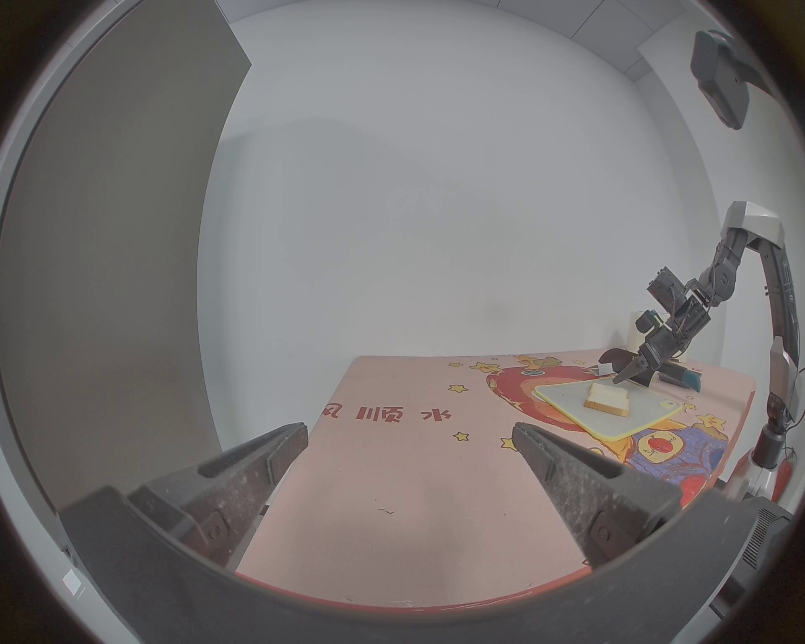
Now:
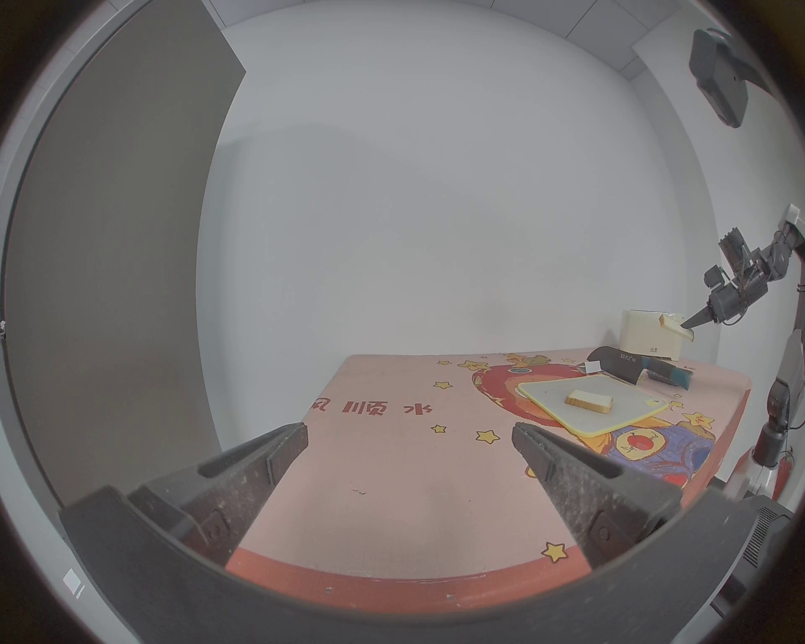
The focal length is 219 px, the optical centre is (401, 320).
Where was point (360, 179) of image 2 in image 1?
[369, 175]
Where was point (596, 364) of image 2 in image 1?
[609, 366]
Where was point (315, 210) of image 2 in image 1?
[321, 206]
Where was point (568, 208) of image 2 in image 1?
[577, 208]
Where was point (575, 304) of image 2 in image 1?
[584, 305]
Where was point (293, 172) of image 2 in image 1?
[298, 167]
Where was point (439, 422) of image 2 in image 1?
[460, 429]
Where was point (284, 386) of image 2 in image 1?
[288, 388]
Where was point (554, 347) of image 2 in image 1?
[564, 348]
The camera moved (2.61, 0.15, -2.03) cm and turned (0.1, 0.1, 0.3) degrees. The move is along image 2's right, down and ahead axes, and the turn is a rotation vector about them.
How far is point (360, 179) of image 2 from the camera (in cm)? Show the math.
Same point in image 1: (369, 175)
Lens distortion: too large to triangulate
Estimated depth ≈ 60.5 cm
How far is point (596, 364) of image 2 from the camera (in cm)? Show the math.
Same point in image 1: (609, 366)
Lens distortion: too large to triangulate
Estimated depth ≈ 43.6 cm
